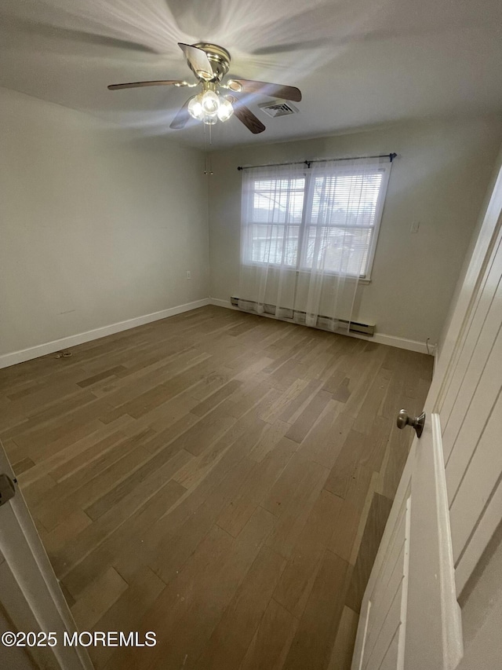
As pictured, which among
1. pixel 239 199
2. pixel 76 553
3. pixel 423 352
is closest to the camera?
pixel 76 553

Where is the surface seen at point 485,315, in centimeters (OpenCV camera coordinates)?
(38, -3, 43)

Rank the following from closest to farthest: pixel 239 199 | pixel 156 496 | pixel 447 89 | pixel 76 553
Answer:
pixel 76 553
pixel 156 496
pixel 447 89
pixel 239 199

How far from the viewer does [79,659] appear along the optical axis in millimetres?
707

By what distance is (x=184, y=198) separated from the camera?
396 centimetres

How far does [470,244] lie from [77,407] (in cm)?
379

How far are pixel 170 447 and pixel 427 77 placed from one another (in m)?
3.11

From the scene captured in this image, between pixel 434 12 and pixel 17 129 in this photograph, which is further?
pixel 17 129

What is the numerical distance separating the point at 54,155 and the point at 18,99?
0.42 metres

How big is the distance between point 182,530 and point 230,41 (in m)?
2.73

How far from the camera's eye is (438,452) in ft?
1.68

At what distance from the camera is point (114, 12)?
4.59 ft

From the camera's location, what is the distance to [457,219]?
269 cm

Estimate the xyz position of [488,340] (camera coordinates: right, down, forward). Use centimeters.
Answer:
(34, 1, 39)

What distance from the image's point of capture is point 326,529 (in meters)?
1.33

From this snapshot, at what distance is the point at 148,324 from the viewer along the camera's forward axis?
3895mm

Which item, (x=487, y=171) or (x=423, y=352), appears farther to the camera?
(x=423, y=352)

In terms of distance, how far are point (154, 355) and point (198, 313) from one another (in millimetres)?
1521

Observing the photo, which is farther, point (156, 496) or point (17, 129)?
point (17, 129)

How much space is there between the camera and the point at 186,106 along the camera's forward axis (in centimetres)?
193

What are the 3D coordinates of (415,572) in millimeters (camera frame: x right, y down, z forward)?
(280, 404, 453)

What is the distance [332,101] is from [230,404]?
8.92ft

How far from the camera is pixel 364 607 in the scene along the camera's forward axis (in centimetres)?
95
